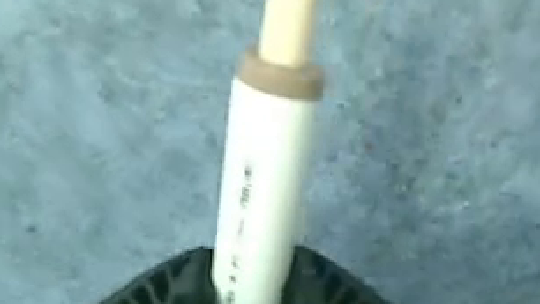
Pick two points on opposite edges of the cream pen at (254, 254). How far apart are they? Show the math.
Actual size ≈ 1.1 cm
Endpoints: (216, 249), (289, 260)
Size in pixels = sqrt((289 - 216)^2 + (260 - 249)^2) = 74 px
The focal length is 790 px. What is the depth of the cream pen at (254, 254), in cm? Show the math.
Distance = focal length * actual size / size in pixels = 790 * 1.1 / 74 = 11.7 cm
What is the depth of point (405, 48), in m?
0.14
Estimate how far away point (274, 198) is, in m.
0.11
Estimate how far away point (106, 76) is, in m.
0.14
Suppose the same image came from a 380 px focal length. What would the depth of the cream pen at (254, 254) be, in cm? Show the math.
Distance = focal length * actual size / size in pixels = 380 * 1.1 / 74 = 5.6 cm
